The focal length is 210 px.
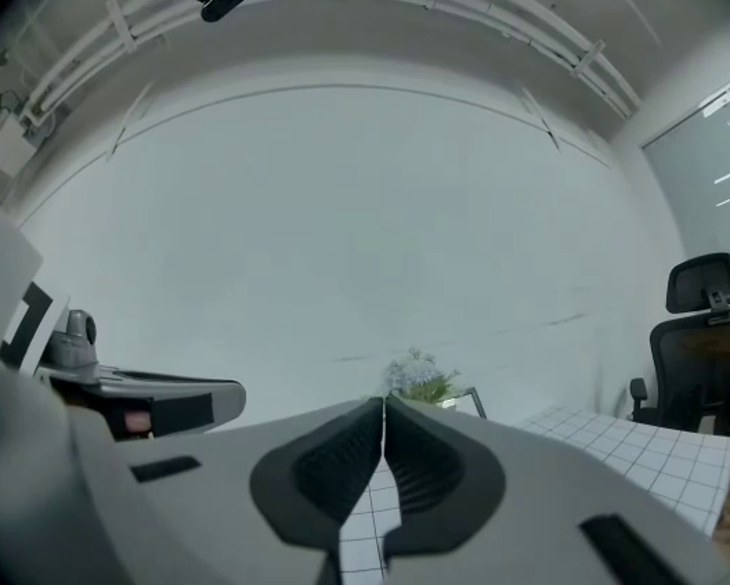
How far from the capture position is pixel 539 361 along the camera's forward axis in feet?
1.887

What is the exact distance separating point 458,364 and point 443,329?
0.374 feet

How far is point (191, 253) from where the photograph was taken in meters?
0.556

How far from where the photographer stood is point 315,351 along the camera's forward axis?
0.537 meters

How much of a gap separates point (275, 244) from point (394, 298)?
377mm

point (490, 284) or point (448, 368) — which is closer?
point (448, 368)

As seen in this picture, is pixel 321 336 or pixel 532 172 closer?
pixel 321 336

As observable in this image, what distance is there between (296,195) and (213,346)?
50.9 centimetres

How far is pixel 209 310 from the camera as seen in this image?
532 millimetres

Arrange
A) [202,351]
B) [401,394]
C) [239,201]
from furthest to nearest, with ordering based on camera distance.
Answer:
[239,201], [202,351], [401,394]

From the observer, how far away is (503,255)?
0.635 meters

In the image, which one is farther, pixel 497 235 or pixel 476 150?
pixel 476 150

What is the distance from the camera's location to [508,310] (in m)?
0.599

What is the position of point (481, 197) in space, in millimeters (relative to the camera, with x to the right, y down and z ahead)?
(431, -361, 671)

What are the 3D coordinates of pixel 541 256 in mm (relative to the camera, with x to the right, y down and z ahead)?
(686, -146, 651)

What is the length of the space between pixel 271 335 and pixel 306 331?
9.6cm

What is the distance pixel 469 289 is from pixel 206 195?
36.43 inches

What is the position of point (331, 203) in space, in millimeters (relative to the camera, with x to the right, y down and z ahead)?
(-107, -273, 617)

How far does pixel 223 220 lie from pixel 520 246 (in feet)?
3.374

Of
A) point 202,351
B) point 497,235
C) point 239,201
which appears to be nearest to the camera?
point 202,351

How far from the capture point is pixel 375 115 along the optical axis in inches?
27.87

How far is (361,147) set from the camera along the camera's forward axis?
2.191 feet

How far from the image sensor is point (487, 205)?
667mm
